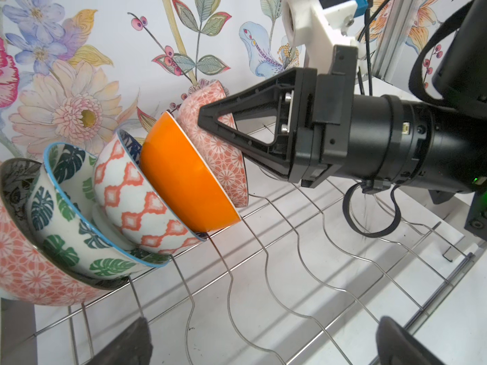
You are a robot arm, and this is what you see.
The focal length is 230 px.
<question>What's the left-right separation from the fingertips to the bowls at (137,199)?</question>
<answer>Around 8.6 cm to the left.</answer>
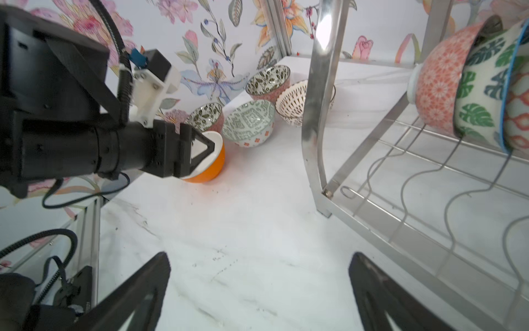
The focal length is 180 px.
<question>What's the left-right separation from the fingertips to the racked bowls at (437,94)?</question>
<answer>Around 19.3 cm to the right.</answer>
